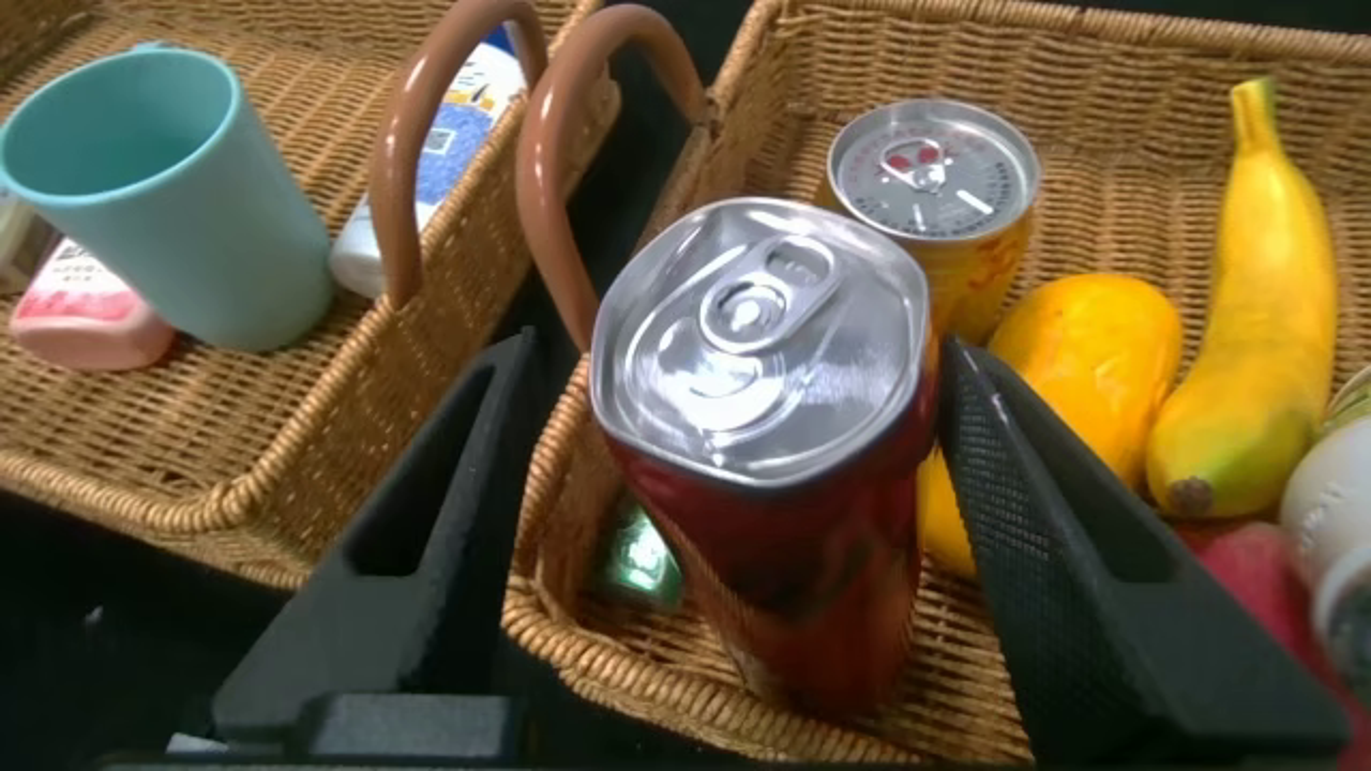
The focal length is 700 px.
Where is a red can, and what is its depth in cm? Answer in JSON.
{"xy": [763, 363], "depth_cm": 9.9}
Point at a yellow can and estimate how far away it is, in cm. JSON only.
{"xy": [935, 170], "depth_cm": 20.1}
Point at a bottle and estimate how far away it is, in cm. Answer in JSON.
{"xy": [487, 84], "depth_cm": 33.3}
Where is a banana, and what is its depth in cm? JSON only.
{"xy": [1234, 427], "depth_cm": 17.8}
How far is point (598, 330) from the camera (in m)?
0.106
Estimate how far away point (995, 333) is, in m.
0.233
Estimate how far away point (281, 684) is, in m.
0.064
